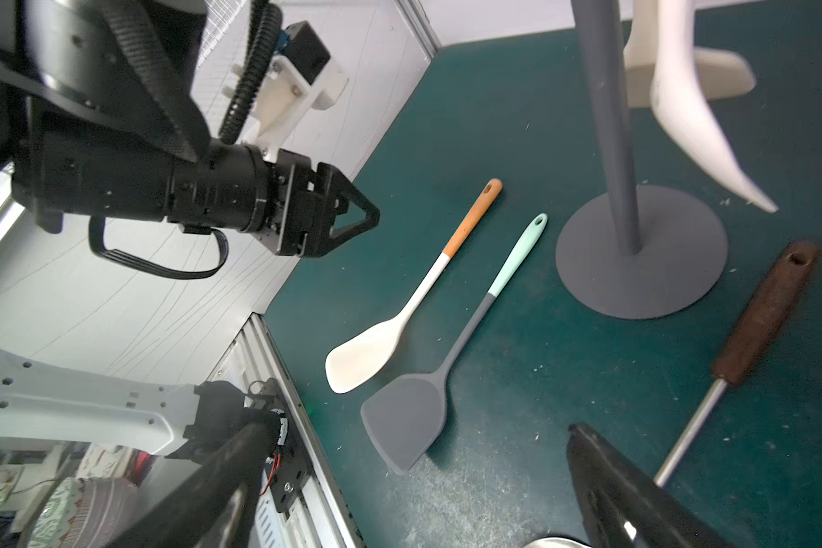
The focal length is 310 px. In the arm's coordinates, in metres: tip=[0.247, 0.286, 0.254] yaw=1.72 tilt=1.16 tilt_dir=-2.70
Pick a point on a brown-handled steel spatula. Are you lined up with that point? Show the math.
Brown-handled steel spatula: pixel (765, 313)
Going straight down, the gripper lands at: (574, 480)
Gap right in the picture: about 0.161 m
Gap up in the picture: about 0.092 m
Picture right, in the arm's axes = (cos(yaw), sin(yaw)) = (cos(1.72), sin(1.72)) = (-0.149, 0.989)
Picture up, in the arm's axes = (-sin(yaw), cos(yaw)) = (-0.989, -0.149)
Move = gap right * picture right + gap up * picture up = 0.161 * (-0.149, 0.989) + 0.092 * (-0.989, -0.149) = (-0.115, 0.146) m
New position = tip + move = (0.247, 0.286) + (-0.115, 0.146) = (0.132, 0.432) m
Length of the move = sqrt((-0.115)^2 + 0.146^2) = 0.186 m
Lined up (within 0.02 m)? 0.186 >= 0.02, so no
